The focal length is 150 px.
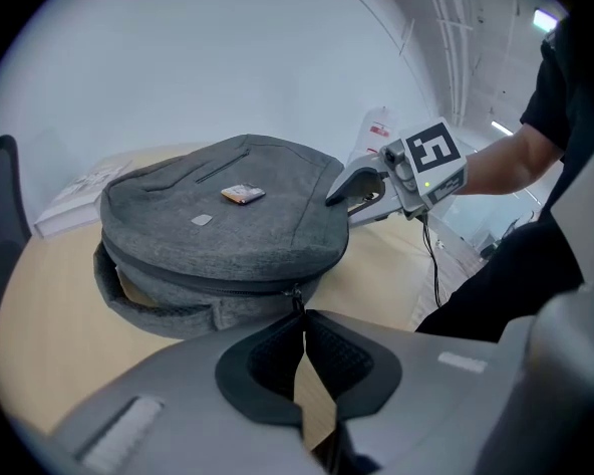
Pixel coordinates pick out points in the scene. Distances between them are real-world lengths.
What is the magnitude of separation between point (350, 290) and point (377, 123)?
1.54 m

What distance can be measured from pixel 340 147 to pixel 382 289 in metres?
1.39

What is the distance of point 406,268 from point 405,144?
0.19 metres

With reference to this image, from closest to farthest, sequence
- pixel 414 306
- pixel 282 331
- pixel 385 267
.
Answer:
pixel 282 331 < pixel 414 306 < pixel 385 267

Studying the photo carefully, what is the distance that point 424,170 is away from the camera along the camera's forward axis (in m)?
0.13

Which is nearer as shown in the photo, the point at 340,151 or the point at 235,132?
the point at 235,132

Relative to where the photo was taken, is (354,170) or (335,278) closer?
(335,278)

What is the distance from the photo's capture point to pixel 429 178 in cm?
13.0

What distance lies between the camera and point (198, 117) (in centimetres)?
52.9

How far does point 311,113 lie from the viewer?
0.85 meters

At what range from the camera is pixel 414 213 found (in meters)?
0.17

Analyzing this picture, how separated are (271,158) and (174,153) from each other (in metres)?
0.41

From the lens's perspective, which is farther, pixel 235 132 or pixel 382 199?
pixel 235 132

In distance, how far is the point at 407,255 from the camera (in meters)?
0.25

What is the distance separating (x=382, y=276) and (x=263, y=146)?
1.279 ft

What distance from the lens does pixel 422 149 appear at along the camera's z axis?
133 millimetres

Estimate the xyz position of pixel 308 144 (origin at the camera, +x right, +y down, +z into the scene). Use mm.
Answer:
(82, -688, 1017)

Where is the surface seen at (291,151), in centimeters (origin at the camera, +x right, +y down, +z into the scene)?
(-1.5, -22.9, 37.2)

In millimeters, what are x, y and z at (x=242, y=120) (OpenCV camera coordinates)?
(-288, -616, 660)

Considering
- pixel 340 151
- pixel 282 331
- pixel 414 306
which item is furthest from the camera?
pixel 340 151

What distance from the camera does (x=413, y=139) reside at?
139 millimetres

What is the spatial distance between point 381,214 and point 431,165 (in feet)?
0.29

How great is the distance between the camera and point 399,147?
155mm
